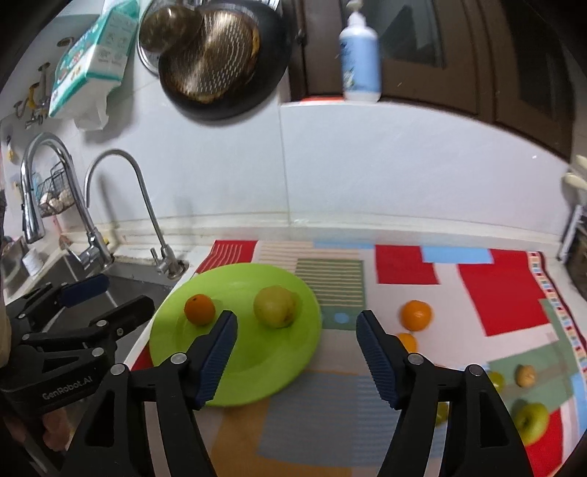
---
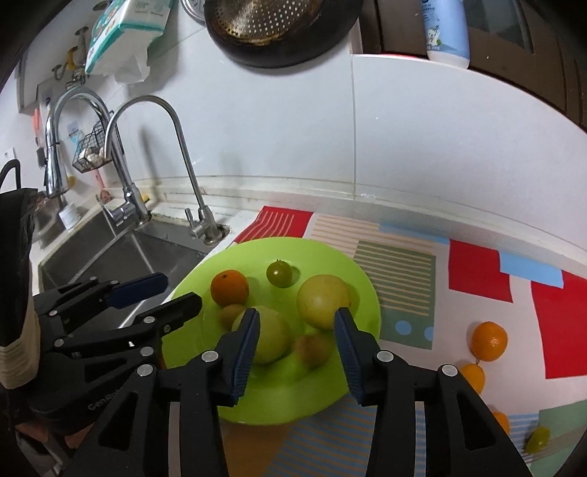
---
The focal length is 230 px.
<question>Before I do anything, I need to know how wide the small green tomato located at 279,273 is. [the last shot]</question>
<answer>Approx. 2.8 centimeters</answer>
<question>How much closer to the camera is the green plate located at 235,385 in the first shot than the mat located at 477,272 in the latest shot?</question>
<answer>3.0 centimeters</answer>
